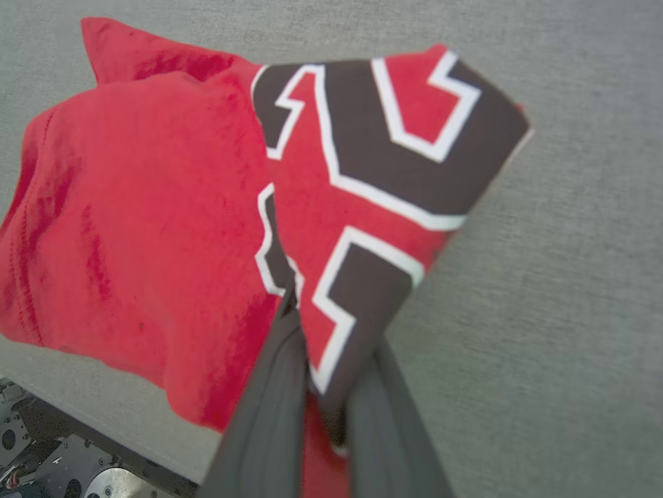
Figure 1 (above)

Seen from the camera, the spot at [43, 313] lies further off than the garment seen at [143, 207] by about 2 centimetres.
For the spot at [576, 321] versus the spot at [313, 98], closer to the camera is the spot at [313, 98].
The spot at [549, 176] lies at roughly 15 centimetres from the camera.
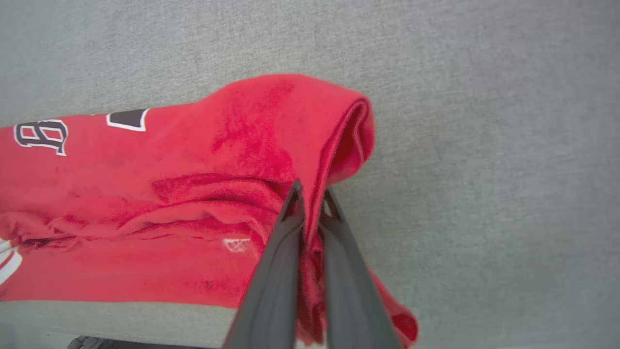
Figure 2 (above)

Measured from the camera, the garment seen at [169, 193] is 15 centimetres away.
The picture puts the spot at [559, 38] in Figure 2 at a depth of 12 centimetres.
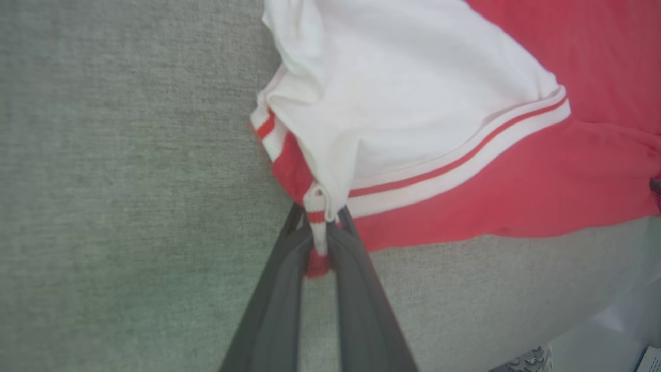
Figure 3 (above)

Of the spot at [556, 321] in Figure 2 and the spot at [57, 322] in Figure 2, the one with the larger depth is the spot at [57, 322] in Figure 2.
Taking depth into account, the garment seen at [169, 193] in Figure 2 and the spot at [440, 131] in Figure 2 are 16 centimetres apart.
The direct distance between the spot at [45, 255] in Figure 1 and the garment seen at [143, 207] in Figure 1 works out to 6 centimetres.
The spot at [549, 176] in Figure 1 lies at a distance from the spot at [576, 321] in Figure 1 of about 6 centimetres.
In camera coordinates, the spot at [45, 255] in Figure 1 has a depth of 15 centimetres.
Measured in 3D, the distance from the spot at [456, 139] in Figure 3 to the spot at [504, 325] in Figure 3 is 14 centimetres.
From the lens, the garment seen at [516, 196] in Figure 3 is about 15 centimetres away.
